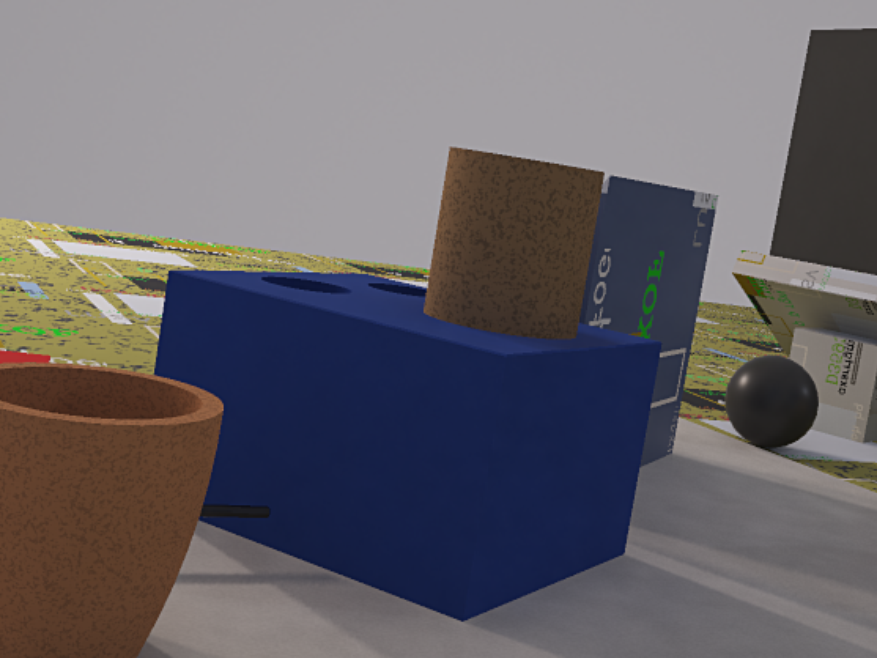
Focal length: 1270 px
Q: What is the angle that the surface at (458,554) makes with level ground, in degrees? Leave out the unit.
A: 90
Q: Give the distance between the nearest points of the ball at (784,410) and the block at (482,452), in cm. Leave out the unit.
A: 20.5
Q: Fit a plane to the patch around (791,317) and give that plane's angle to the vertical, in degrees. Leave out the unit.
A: 63
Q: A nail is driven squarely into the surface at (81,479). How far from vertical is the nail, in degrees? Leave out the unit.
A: 86
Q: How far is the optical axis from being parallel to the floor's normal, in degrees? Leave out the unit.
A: 82
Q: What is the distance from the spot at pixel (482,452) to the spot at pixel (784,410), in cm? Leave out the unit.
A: 30.1
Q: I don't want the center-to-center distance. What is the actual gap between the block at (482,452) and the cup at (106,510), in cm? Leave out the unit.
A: 5.7
